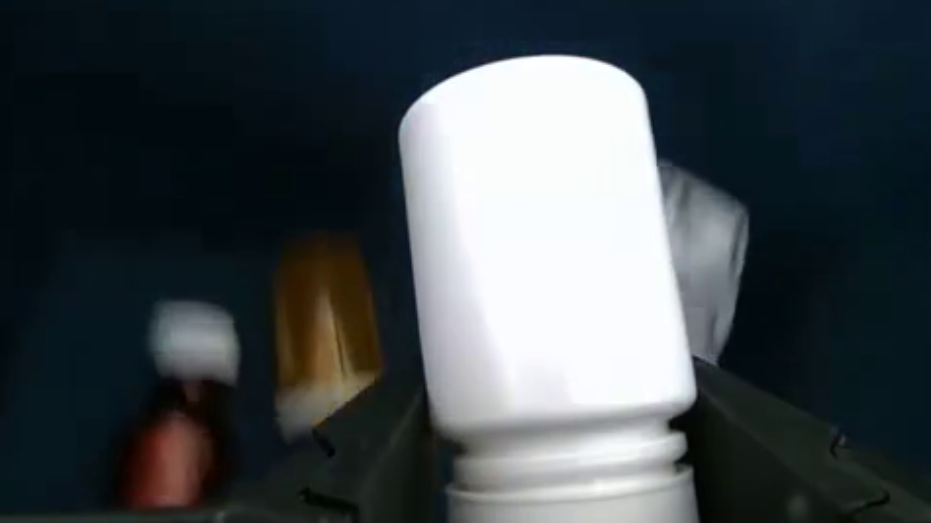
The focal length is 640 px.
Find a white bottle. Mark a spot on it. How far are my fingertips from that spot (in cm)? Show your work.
Where the fingertips would meet: at (548, 378), depth: about 10.9 cm
White bottle: at (551, 324), depth: about 8.2 cm
Ahead = object depth - fingertip depth = 8.2 - 10.9 = -2.7 cm
Right of the fingertips: about -0.2 cm
Down from the fingertips: about -1.2 cm
Total distance = sqrt(ahead^2 + right^2 + down^2) = sqrt((-2.7)^2 + (-0.2)^2 + (-1.2)^2) = 3.0 cm
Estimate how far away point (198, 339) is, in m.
0.264
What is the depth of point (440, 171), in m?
0.091
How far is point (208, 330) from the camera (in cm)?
26.9
